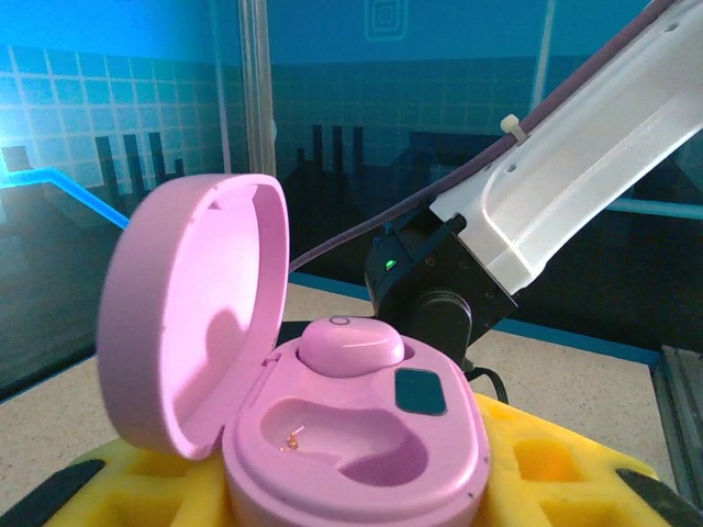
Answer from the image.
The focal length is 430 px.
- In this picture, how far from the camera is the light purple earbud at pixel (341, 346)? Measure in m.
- I'd estimate 0.089 m.
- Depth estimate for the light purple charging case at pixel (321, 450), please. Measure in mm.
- 71 mm, roughly.
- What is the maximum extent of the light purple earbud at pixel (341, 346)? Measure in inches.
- Maybe 0.9 in.
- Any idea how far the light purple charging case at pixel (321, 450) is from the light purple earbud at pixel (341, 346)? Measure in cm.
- Somewhere around 2.3 cm.
